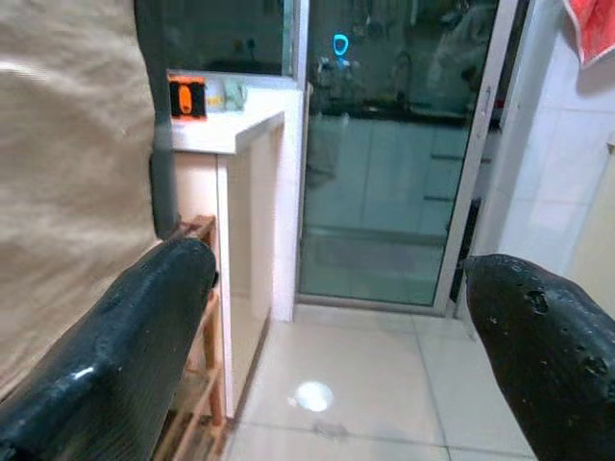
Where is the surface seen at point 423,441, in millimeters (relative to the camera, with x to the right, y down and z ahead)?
(280, 520, 929)

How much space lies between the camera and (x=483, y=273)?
0.294ft

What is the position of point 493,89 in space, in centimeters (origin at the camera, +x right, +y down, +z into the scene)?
(54.6, -39.9, 112.9)

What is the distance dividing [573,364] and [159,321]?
2.81 inches

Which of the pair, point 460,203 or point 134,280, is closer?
point 134,280

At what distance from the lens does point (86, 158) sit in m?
0.365

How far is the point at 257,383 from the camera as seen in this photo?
109.7 cm

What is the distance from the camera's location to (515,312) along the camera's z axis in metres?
0.078

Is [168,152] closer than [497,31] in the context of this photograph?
Yes

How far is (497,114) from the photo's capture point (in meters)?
1.154

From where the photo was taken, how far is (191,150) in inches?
26.66

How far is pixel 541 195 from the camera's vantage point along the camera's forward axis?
1085 millimetres

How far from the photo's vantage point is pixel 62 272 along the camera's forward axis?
345mm

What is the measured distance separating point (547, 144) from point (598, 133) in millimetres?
122

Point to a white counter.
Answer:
(232, 134)

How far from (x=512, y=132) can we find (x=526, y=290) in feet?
3.931

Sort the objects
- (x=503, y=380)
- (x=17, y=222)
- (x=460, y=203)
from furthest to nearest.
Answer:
(x=460, y=203) > (x=17, y=222) > (x=503, y=380)

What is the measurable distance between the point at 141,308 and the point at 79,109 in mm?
354
